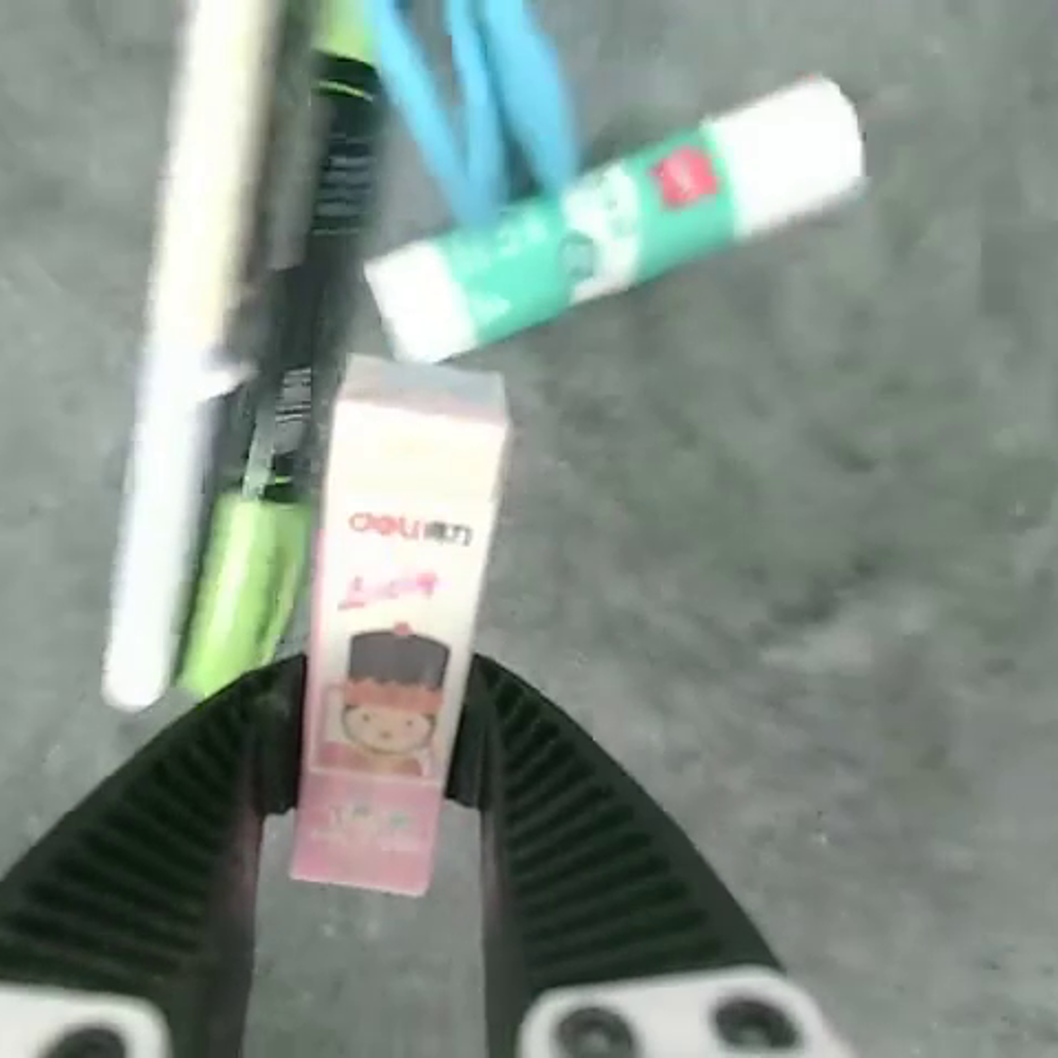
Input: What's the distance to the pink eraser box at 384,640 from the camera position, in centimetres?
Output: about 11.8 centimetres
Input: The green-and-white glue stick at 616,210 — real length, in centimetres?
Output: about 8.2 centimetres
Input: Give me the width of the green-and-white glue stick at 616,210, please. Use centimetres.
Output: about 1.9 centimetres
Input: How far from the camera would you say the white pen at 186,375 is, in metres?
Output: about 0.168 metres
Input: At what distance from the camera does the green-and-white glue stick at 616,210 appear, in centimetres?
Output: about 15.8 centimetres
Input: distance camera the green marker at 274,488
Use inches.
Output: about 7.0 inches
